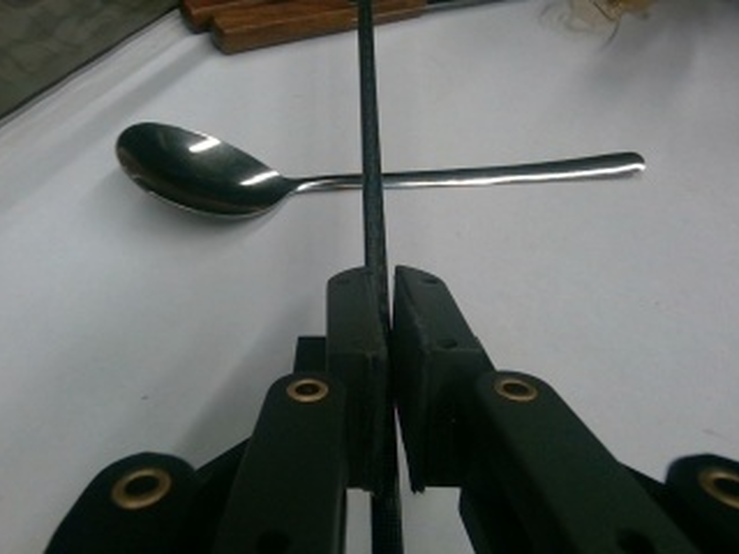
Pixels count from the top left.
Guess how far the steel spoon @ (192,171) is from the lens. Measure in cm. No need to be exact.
14cm
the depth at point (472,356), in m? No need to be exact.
0.08m
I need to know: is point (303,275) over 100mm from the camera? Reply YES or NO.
YES
